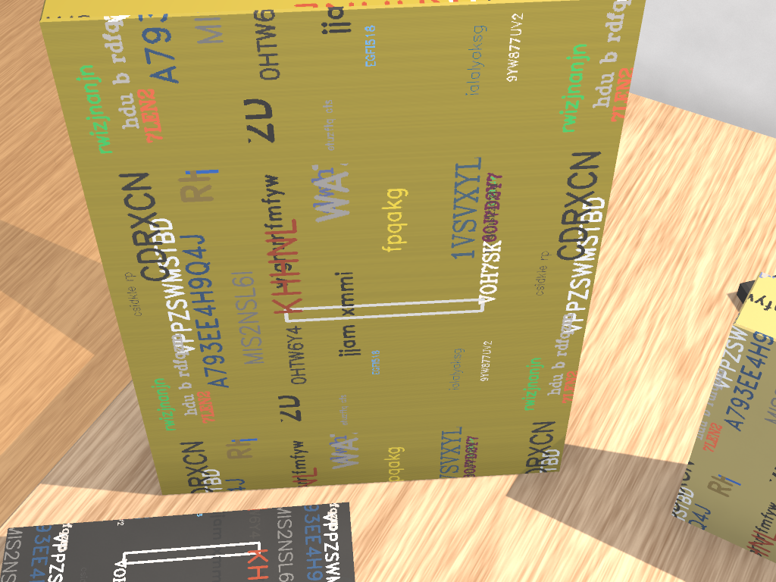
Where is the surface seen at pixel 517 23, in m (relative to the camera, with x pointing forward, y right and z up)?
(0.414, 0.046, 0.095)

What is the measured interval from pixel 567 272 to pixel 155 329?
18.4 centimetres

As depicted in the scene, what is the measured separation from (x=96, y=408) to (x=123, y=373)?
0.235 feet

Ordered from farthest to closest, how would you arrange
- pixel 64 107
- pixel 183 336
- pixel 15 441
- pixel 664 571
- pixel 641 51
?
1. pixel 15 441
2. pixel 641 51
3. pixel 664 571
4. pixel 183 336
5. pixel 64 107

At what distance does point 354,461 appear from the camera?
60.4 centimetres

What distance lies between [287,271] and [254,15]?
0.13 m

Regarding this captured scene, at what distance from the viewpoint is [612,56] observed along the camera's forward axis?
42.7 cm

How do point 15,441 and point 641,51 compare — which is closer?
point 641,51

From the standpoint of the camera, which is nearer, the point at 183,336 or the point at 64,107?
the point at 64,107

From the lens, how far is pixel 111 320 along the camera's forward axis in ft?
5.96

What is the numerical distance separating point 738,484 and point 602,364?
132 millimetres

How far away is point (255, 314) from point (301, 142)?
0.328 ft

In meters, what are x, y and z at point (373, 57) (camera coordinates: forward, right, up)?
(0.420, -0.005, 0.084)

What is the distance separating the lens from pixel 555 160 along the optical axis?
46.2cm

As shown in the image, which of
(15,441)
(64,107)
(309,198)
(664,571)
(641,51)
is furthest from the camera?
(15,441)

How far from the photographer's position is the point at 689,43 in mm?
798

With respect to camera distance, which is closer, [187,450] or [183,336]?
[183,336]

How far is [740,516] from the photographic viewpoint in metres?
0.58

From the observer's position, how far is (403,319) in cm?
52.6

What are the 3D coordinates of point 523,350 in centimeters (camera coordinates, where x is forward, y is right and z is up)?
(54.7, 6.3, -2.8)

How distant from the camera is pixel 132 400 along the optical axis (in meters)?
0.66

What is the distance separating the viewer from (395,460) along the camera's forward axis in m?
0.61

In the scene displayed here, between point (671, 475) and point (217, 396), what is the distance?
0.25 meters
